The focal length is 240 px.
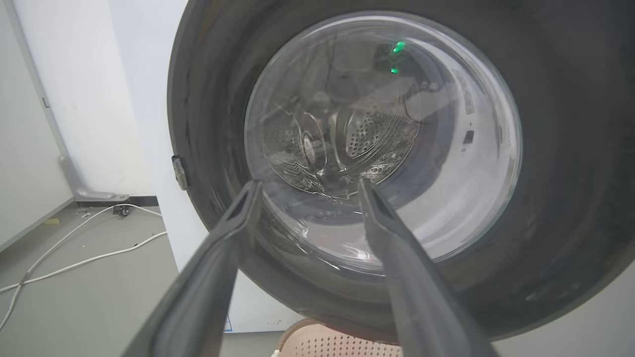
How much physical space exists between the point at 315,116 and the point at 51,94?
109.8 centimetres

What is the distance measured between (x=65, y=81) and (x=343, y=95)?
107.2 centimetres

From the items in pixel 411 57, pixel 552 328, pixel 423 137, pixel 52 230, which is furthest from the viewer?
pixel 52 230

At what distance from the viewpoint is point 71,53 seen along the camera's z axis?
0.800 m

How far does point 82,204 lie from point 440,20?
1440mm

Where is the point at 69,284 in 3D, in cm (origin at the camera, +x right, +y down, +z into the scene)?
(-74.0, 34.4, 69.7)

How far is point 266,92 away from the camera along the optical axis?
344 millimetres

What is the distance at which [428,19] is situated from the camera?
281mm

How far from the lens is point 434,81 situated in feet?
1.162

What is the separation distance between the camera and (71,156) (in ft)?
3.168

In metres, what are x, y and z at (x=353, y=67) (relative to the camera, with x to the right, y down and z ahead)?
(0.056, -0.150, 0.350)

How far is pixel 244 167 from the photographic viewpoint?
0.368 m

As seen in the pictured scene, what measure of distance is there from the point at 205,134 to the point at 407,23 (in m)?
0.291

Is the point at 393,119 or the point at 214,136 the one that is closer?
the point at 214,136

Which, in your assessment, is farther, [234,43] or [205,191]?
[205,191]

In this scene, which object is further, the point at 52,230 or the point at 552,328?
the point at 52,230

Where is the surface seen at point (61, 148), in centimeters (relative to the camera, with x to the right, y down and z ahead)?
(-101.8, -9.4, 93.8)

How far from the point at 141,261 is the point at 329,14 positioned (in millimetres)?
914

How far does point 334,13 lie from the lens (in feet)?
0.944

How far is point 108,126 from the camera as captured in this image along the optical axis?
92.0cm

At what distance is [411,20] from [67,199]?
1.361 metres

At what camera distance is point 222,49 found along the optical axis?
27.5 centimetres

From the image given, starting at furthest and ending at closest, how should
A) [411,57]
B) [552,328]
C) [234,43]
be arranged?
1. [552,328]
2. [411,57]
3. [234,43]
